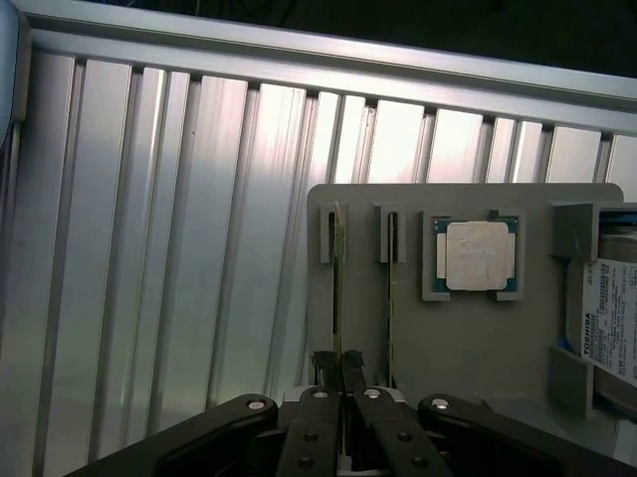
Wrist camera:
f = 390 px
Q1. From the camera, how far is the table at x=149, y=249?
A1. 27.1 cm

Q2. The grey holder at x=489, y=347 is how far from the table at x=149, y=249?
A2. 24.1 cm

Q3. what is distance of the grey holder at x=489, y=347 to the camera
A3. 26.0 cm

Q4. From the camera, how far is the point at x=217, y=385?
A4. 27.5 cm

